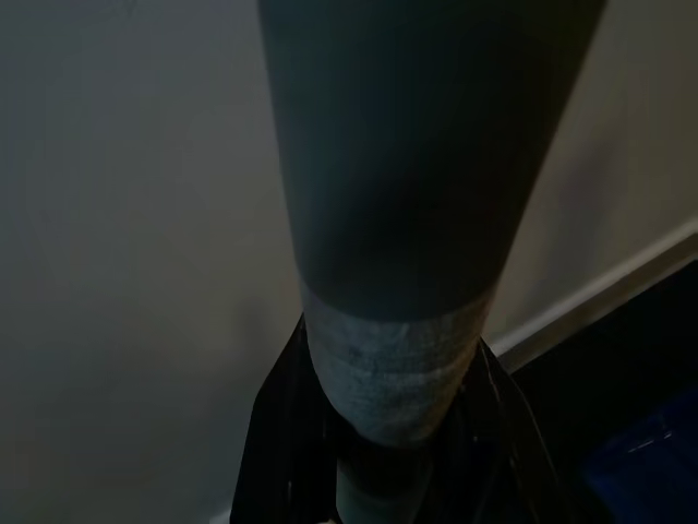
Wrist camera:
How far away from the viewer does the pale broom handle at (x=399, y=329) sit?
Looks like 5.5 centimeters.

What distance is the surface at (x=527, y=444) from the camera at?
Roughly 6.1 centimeters.

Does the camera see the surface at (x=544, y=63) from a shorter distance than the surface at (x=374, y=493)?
yes

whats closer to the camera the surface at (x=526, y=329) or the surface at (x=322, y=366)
It's the surface at (x=322, y=366).

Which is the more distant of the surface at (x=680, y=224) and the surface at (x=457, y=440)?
The surface at (x=680, y=224) is more distant.

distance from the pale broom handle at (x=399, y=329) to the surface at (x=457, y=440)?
Estimated: 2.2 centimeters.

